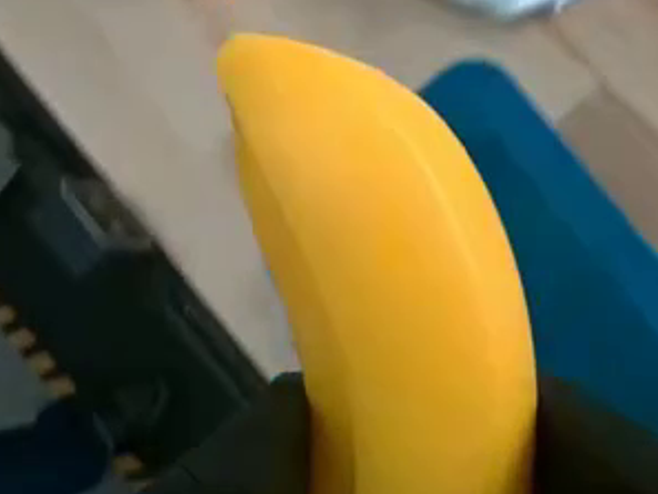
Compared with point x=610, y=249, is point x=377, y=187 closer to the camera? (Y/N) Y
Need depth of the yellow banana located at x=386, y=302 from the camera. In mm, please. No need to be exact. 85 millimetres
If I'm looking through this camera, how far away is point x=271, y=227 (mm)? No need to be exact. 91 millimetres
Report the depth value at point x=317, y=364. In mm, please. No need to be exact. 91 millimetres
